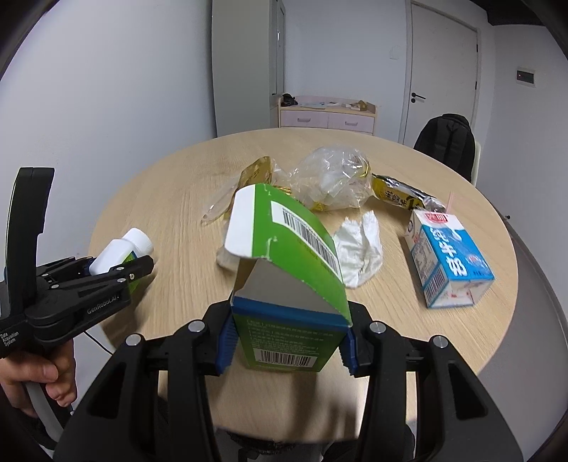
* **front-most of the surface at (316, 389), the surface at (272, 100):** the surface at (316, 389)
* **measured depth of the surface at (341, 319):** 76 mm
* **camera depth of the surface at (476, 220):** 271 mm
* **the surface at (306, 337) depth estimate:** 83 mm
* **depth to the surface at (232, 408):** 104 mm
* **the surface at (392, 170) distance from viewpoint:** 416 mm
